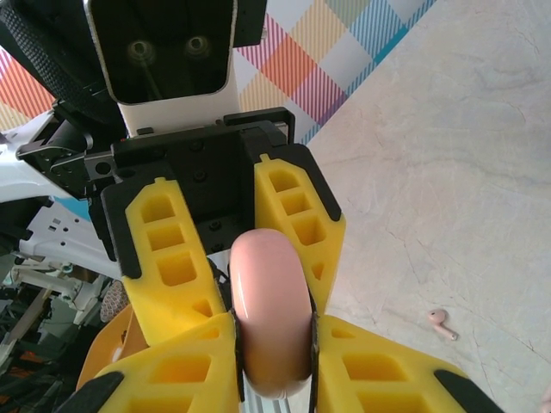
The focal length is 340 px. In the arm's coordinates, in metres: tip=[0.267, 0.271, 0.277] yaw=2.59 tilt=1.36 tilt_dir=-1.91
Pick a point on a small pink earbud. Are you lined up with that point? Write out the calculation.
Small pink earbud: at (436, 316)
Spot straight below the gripper: (276, 335)
Gap right in the picture: about -0.037 m (measured parallel to the ground, though from here the point appears right of the landing spot)
Gap up in the picture: about 0.121 m
Picture right, in the arm's axes = (cos(yaw), sin(yaw)) = (cos(2.59), sin(2.59)) = (-0.852, 0.524)
Picture up, in the arm's axes = (-sin(yaw), cos(yaw)) = (-0.524, -0.852)
Move = gap right * picture right + gap up * picture up = -0.037 * (-0.852, 0.524) + 0.121 * (-0.524, -0.852) = (-0.032, -0.122) m
Target = tip + move = (0.267, 0.271) + (-0.032, -0.122) = (0.235, 0.149) m
Length of the move = sqrt((-0.032)^2 + (-0.122)^2) = 0.126 m
Lined up (within 0.02 m)? 0.126 >= 0.02, so no
